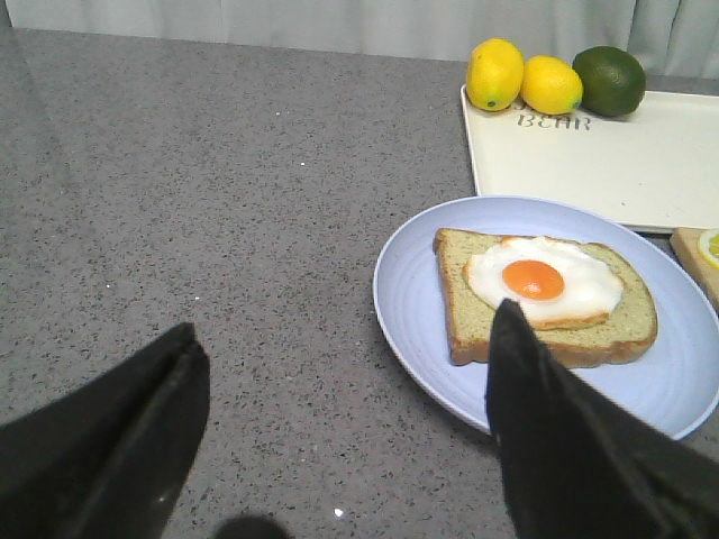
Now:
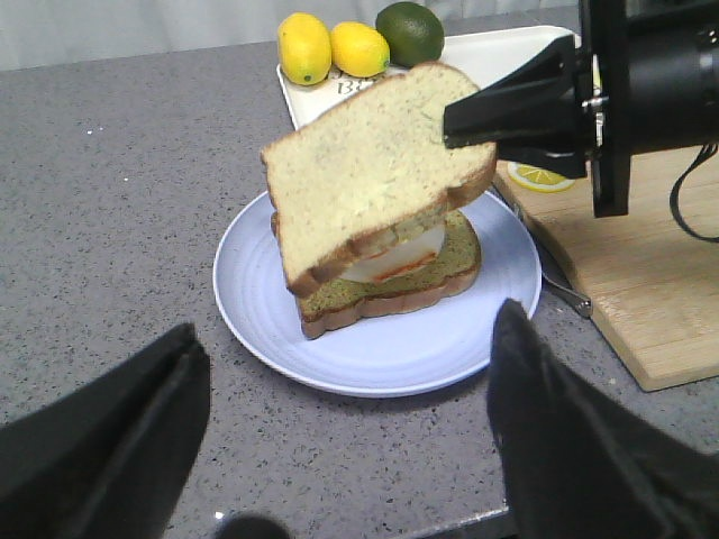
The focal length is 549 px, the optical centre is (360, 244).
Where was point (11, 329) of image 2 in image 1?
[183, 275]
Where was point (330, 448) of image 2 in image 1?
[459, 483]
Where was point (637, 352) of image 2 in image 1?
out of view
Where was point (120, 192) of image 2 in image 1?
[295, 175]
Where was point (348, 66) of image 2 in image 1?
[535, 100]
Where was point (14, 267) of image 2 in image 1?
[194, 220]
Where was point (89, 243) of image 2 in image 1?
[261, 214]
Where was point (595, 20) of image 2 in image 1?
out of view
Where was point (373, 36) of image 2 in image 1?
[569, 75]
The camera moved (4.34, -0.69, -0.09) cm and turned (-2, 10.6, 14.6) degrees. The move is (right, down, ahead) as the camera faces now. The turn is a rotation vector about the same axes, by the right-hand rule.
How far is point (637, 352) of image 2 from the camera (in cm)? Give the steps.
Match in image 1: out of view, so can't triangulate
Depth ≈ 33.6 cm
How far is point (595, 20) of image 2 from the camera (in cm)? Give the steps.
Match in image 1: out of view, so can't triangulate
Depth ≈ 24.1 cm
